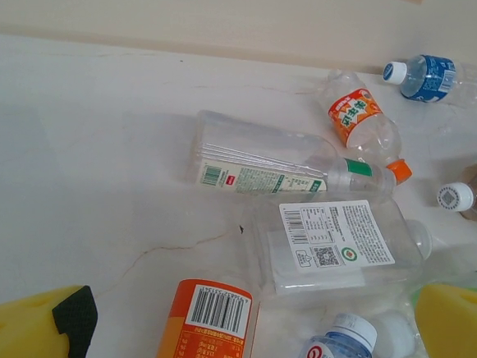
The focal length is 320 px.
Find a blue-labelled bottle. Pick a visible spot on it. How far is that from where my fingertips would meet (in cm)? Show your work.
Where the fingertips would meet: pixel (254, 301), depth ≈ 9.4 cm
Blue-labelled bottle: pixel (428, 78), depth ≈ 45.1 cm
Forward = object depth - fingertip depth = 45.1 - 9.4 = 35.7 cm
Right of the fingertips ≈ 25.1 cm
Down from the fingertips ≈ -18.0 cm
Straight-line distance = sqrt(forward^2 + right^2 + down^2) = sqrt(35.7^2 + 25.1^2 + (-18.0)^2) = 47.2 cm
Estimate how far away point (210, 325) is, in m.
0.19
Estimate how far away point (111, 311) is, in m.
0.23
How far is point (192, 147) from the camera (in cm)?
26.8
